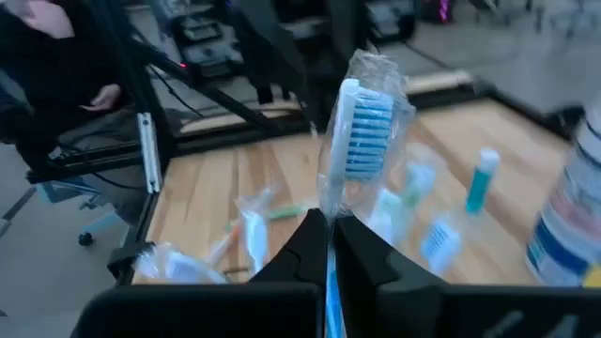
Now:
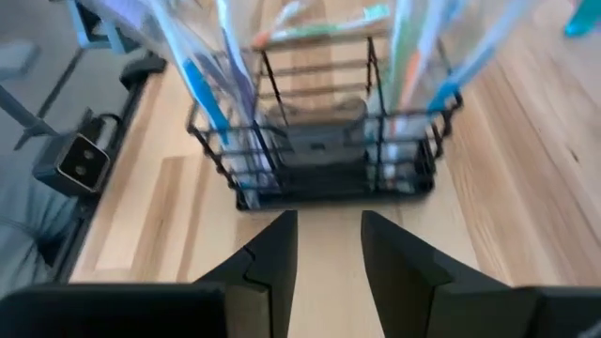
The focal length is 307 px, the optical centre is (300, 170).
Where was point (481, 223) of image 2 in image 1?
out of view
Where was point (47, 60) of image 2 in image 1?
out of view
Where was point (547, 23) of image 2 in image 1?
[452, 202]
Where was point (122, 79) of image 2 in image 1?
[110, 266]
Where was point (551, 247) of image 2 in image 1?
out of view
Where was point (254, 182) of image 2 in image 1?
out of view
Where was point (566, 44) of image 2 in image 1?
[469, 220]
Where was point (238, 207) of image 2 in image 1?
out of view
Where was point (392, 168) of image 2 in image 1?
out of view
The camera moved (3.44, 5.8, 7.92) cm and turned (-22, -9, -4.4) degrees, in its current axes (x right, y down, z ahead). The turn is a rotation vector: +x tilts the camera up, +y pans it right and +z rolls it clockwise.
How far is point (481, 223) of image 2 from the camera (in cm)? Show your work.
Same point in image 1: out of view, so can't triangulate
Depth by eye ≈ 21.9 cm
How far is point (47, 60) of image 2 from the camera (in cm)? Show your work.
Same point in image 1: out of view, so can't triangulate
Depth by eye ≈ 208.8 cm
